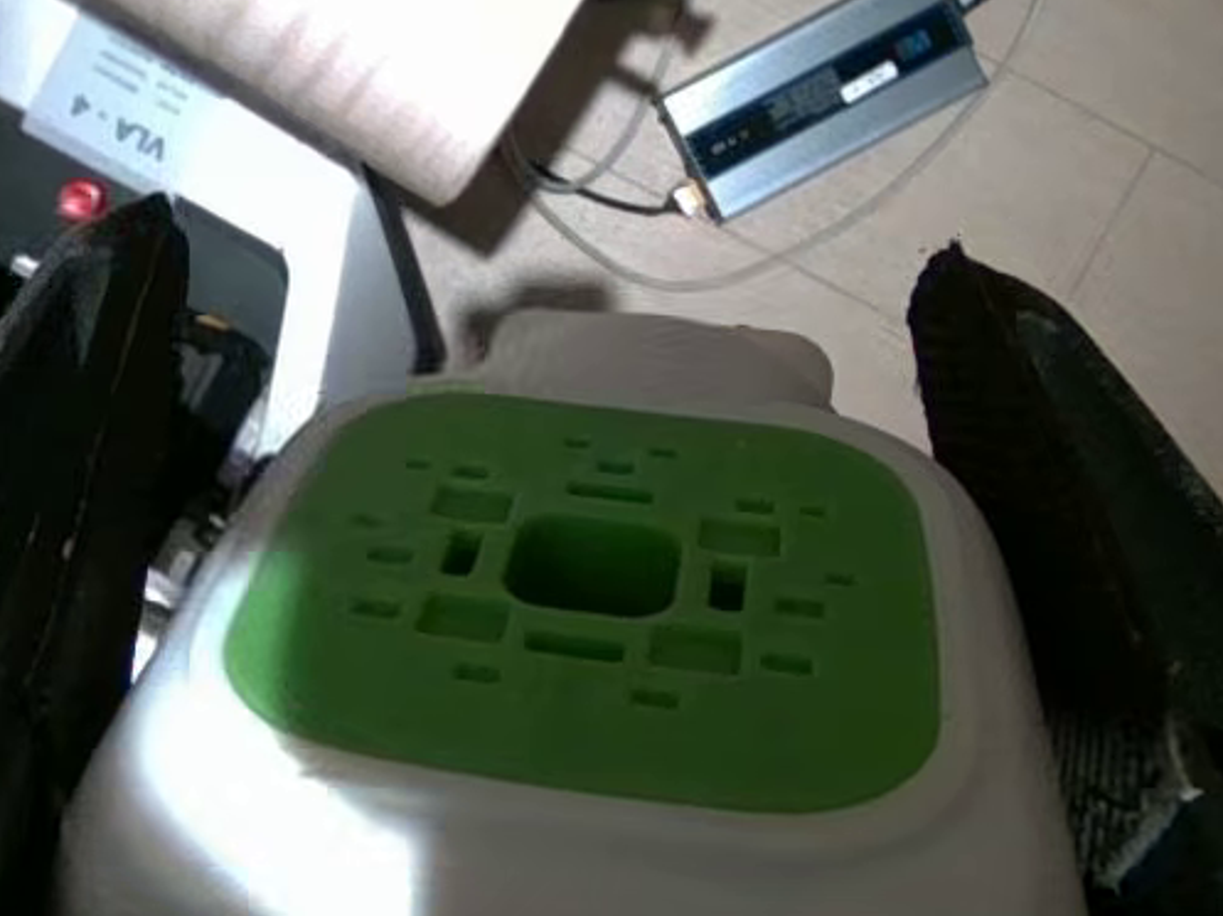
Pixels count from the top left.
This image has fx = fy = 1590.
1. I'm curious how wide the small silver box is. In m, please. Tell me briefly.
I'd put it at 0.099 m.
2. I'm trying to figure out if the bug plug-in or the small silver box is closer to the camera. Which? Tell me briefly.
The closer one is the bug plug-in.
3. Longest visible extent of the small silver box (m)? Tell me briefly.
Looks like 0.213 m.
